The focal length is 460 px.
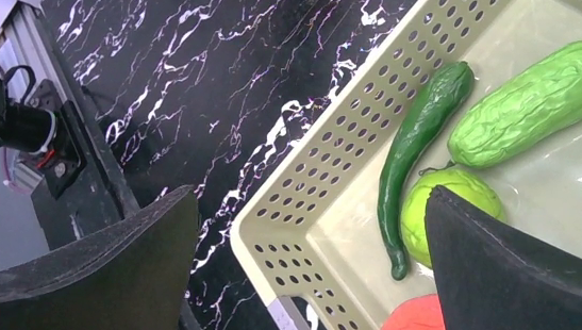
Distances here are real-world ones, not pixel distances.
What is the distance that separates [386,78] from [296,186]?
102 mm

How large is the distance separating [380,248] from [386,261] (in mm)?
11

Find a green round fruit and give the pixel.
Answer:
(415, 216)

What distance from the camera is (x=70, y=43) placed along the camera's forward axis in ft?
2.310

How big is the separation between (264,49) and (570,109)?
29.5 centimetres

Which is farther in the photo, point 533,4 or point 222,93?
point 222,93

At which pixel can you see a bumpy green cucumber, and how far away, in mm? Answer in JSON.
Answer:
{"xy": [547, 97], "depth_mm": 266}

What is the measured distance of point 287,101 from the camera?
17.24 inches

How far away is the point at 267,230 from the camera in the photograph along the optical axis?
35.5 cm

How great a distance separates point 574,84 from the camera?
260 mm

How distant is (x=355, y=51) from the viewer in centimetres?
40.5

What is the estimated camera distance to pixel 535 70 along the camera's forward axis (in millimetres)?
274

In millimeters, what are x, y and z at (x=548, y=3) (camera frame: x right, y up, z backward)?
(185, 116, -313)

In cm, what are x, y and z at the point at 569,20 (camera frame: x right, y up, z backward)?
(19.4, 10.0, -30.3)

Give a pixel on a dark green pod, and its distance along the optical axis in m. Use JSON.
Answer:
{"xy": [418, 141], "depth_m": 0.327}

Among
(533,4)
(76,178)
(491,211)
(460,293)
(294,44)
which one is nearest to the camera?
(460,293)

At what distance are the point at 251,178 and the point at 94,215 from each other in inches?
9.70

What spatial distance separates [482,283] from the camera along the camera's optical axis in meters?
0.097

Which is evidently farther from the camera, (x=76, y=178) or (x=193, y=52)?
(x=76, y=178)

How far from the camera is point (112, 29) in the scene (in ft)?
2.113
